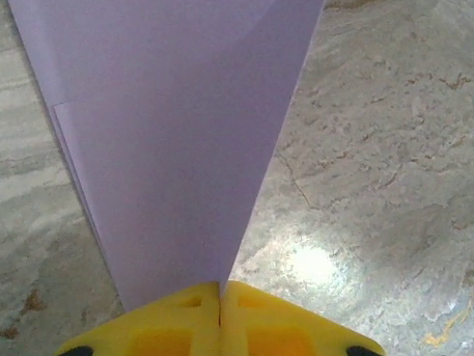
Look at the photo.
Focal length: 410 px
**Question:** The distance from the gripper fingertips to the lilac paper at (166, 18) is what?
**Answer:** 72 mm.

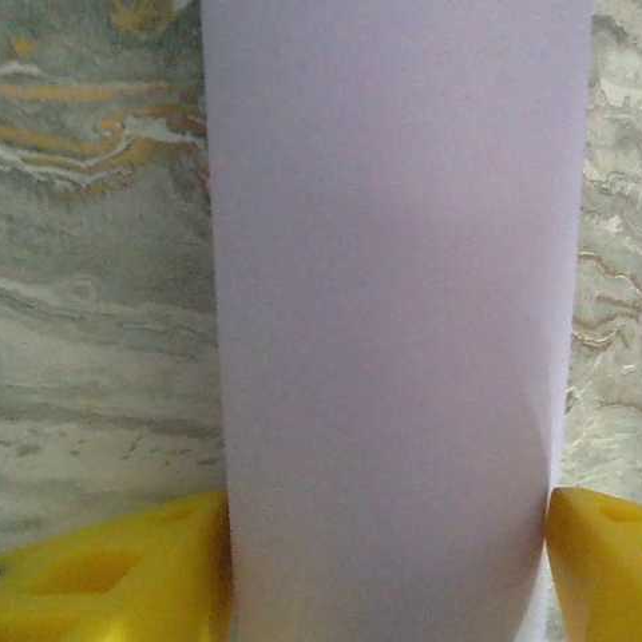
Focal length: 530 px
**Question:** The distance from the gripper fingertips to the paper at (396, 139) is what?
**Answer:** 64 mm.

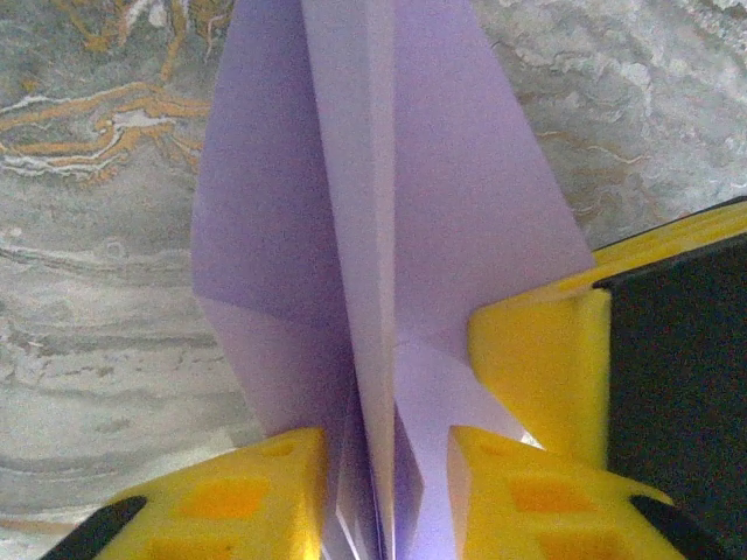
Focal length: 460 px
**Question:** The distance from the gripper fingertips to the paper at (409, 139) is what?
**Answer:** 75 mm.

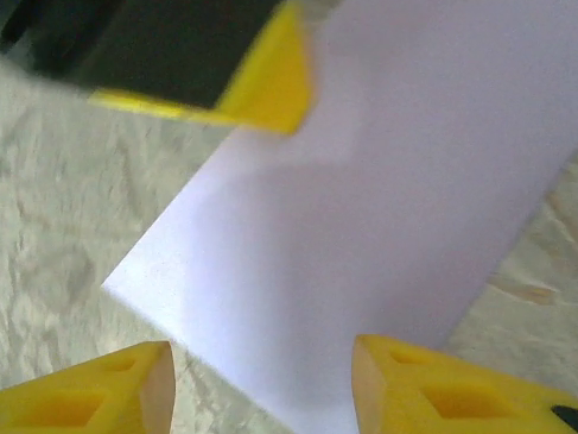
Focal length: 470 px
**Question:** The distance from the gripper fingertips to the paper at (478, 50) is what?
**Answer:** 134 mm.

